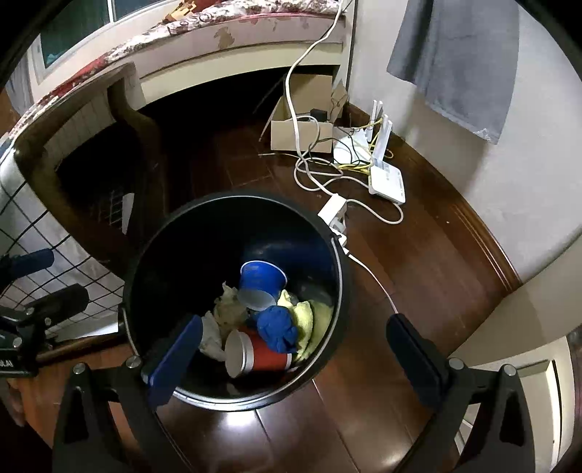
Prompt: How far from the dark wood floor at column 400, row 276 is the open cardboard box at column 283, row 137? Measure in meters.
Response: Roughly 0.524 metres.

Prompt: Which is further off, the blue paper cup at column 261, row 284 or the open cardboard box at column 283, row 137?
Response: The open cardboard box, it's more distant.

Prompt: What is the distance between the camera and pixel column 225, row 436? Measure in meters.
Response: Pixel column 225, row 436 sits about 0.294 metres away.

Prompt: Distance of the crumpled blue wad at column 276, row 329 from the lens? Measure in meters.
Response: Looks like 0.288 metres.

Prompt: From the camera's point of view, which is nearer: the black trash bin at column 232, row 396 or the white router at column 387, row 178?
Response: The black trash bin sits closer.

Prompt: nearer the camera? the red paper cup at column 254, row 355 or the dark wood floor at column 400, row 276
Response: The closer one is the red paper cup.

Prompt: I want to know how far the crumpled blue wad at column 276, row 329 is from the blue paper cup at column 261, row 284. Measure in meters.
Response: roughly 0.090 metres

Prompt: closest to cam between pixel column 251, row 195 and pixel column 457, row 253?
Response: Pixel column 251, row 195 is in front.

